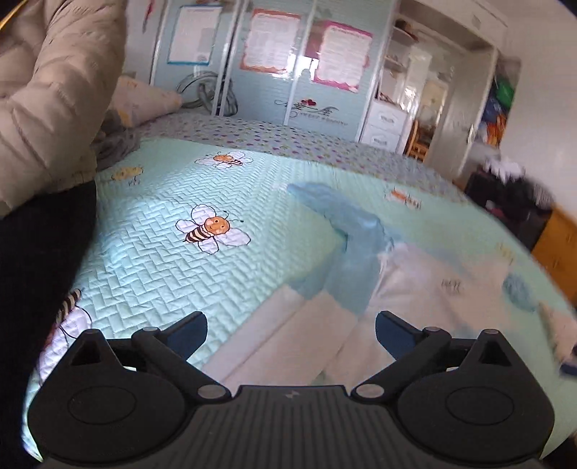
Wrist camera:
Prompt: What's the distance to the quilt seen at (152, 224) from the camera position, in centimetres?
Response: It's about 43.9 centimetres away.

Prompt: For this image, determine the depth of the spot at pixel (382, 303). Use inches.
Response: Looks like 15.2 inches.

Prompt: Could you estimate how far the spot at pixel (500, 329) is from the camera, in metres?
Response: I'd say 0.379 metres.

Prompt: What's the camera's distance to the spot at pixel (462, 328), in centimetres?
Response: About 36.7 centimetres.

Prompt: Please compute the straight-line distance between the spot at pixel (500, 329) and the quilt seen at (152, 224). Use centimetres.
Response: That's roughly 67.4 centimetres.

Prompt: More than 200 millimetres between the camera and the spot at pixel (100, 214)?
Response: yes

